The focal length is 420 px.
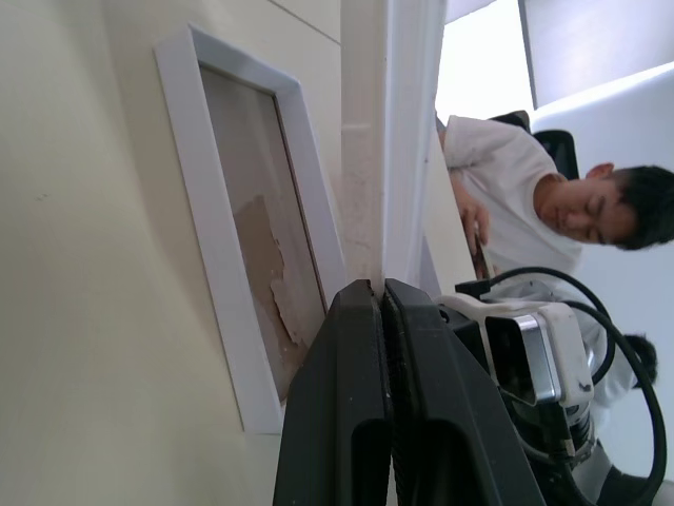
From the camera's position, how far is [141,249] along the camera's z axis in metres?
0.16

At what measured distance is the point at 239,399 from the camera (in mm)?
184

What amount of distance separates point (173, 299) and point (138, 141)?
67mm

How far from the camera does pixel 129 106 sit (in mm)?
169

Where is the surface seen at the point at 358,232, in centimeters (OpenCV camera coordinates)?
(0.5, -0.5, 9.6)

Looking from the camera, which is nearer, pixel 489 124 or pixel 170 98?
pixel 170 98

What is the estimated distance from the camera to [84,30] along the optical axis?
0.520 feet

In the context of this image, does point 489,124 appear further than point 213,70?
Yes

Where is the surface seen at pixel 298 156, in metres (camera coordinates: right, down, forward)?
(-0.025, -0.066, 0.275)

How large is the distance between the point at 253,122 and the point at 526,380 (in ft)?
0.66

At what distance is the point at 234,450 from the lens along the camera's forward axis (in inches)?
6.89

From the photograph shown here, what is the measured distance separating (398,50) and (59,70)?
0.13m

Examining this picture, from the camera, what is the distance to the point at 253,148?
243 millimetres

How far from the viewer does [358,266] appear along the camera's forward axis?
0.320 ft

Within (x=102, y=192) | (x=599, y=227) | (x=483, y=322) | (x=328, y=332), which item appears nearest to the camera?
(x=328, y=332)

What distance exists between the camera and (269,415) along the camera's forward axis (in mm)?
181

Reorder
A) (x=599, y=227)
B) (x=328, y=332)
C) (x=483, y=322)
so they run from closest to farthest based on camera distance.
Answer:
(x=328, y=332) → (x=483, y=322) → (x=599, y=227)

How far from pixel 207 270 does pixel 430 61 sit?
130 millimetres

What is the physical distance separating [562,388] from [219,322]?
6.00 inches

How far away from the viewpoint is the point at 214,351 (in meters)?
0.18

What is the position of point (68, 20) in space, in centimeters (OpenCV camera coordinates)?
(-10.1, -8.9, 15.4)

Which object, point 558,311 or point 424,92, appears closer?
point 424,92

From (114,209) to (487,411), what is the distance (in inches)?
5.75
